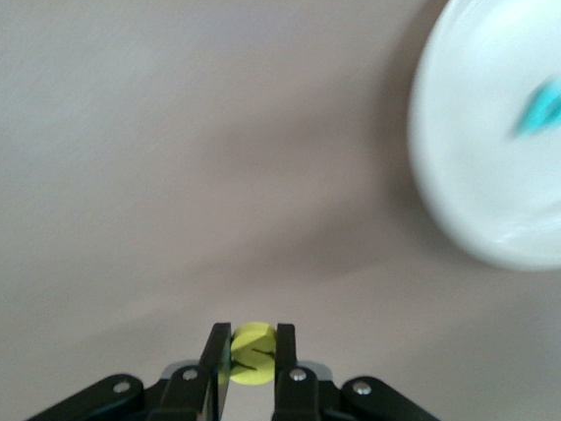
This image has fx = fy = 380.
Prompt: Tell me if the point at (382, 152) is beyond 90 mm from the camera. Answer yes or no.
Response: Yes.

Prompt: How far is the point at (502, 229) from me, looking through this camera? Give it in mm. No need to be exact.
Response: Around 245 mm.

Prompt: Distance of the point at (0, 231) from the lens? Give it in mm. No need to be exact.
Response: Around 227 mm.

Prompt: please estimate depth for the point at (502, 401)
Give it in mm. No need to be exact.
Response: Around 298 mm.

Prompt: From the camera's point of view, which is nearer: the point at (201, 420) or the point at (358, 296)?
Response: The point at (201, 420).

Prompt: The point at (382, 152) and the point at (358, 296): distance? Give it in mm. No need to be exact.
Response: Around 99 mm.

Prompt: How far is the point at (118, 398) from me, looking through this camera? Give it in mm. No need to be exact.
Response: Around 105 mm.

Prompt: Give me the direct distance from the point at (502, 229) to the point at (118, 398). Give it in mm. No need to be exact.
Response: Around 238 mm.

